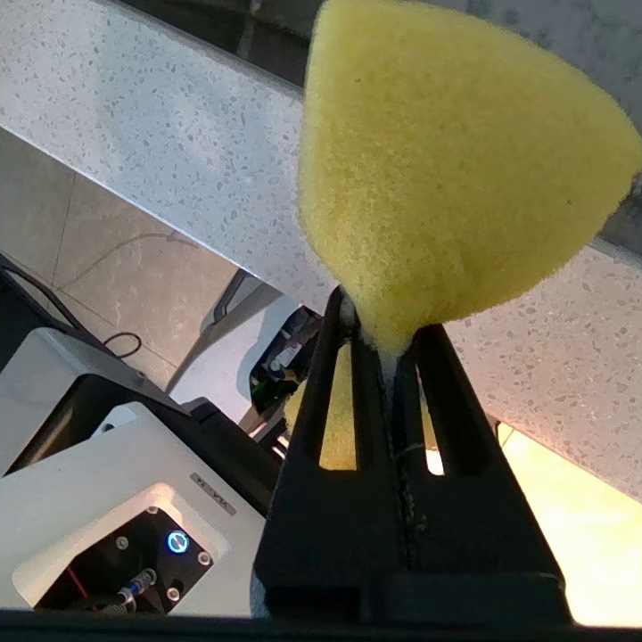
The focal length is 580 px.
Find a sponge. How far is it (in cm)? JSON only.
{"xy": [455, 168], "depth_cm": 8.9}
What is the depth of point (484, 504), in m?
0.077
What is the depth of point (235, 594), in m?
0.340
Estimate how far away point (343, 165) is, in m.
0.092
